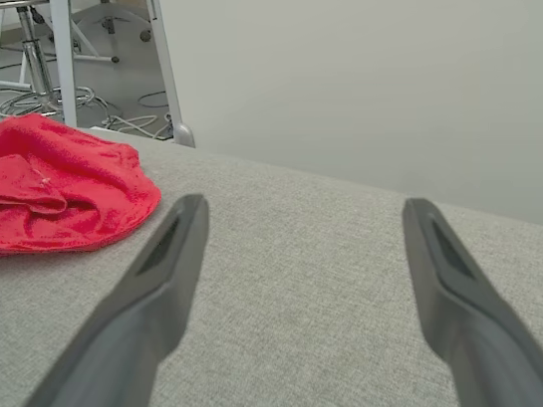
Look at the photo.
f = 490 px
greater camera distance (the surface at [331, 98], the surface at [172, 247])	surface at [331, 98]
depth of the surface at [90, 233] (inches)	12.7
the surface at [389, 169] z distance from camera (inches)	24.4
